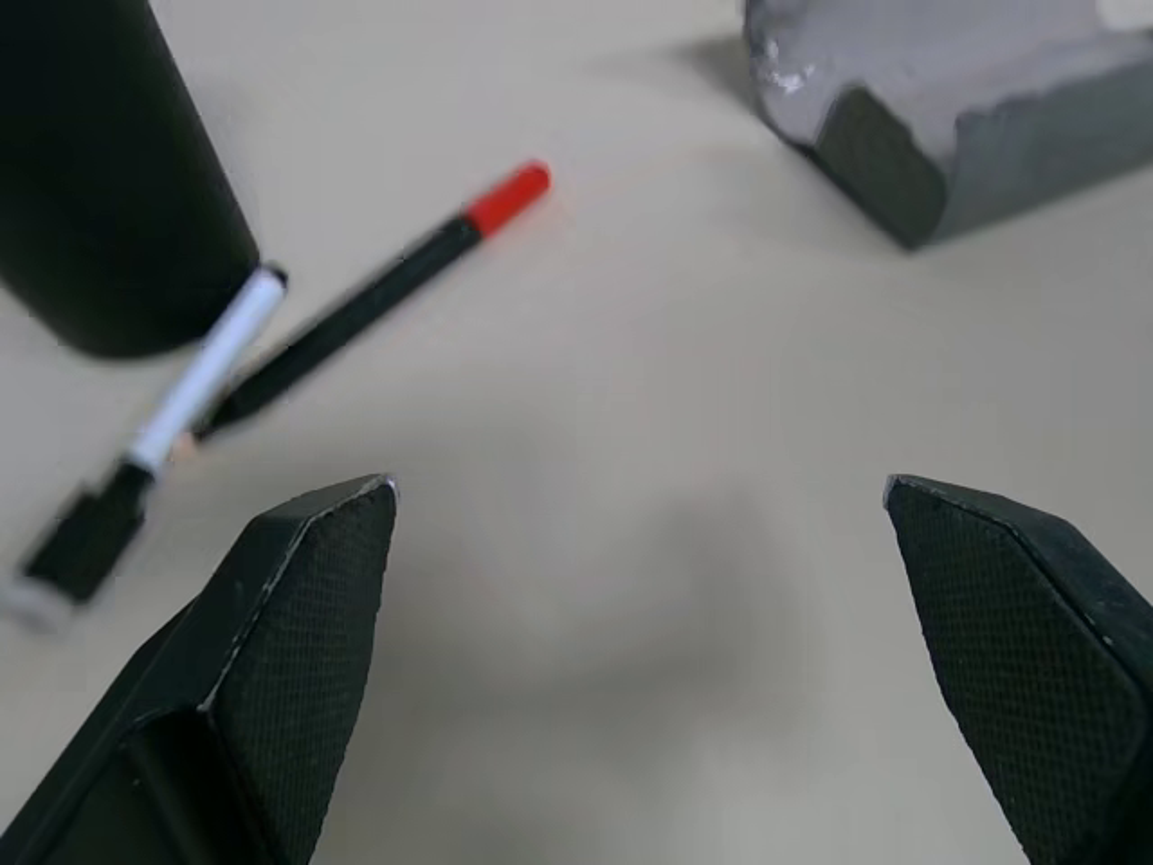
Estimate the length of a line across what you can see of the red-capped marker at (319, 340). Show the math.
Actual size ≈ 13.1 cm
Edge pixels: (195, 435), (547, 169)
Size in pixels = √((547 - 195)² + (435 - 169)²) = 441 px
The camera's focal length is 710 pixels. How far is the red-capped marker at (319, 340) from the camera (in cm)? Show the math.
Depth = focal length × actual size / size in pixels = 710 × 13.1 / 441 = 21.1 cm
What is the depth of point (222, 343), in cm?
19.2
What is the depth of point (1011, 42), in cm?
26.3
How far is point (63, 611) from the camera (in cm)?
15.1
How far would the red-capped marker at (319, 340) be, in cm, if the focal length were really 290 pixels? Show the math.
Depth = focal length × actual size / size in pixels = 290 × 13.1 / 441 = 8.6 cm
